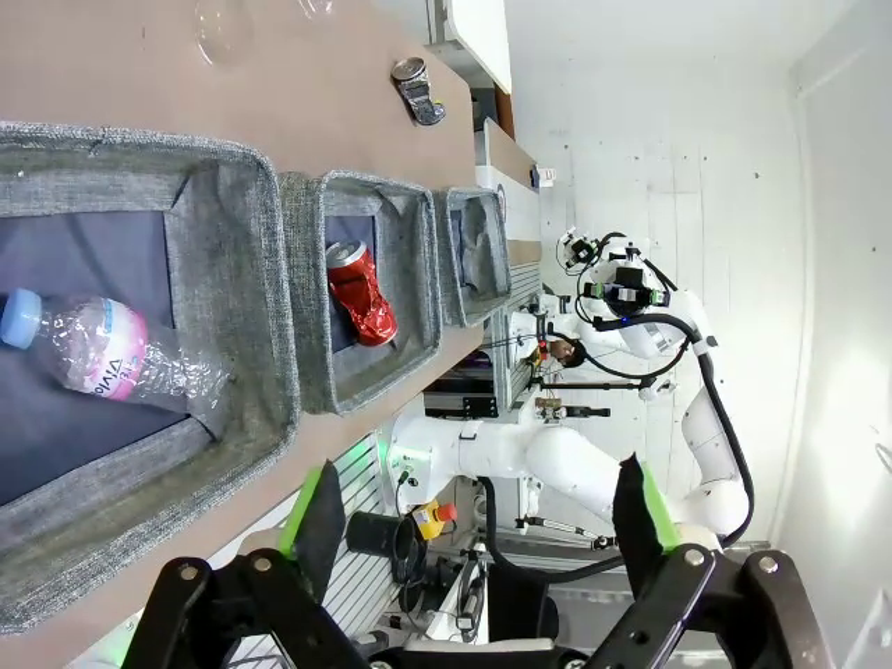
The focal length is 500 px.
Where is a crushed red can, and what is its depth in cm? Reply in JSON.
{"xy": [351, 275], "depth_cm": 53.3}
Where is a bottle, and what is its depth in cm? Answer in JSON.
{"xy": [101, 349], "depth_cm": 24.0}
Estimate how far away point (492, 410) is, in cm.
215.2
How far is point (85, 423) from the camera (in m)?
0.266
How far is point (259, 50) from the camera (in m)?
0.412
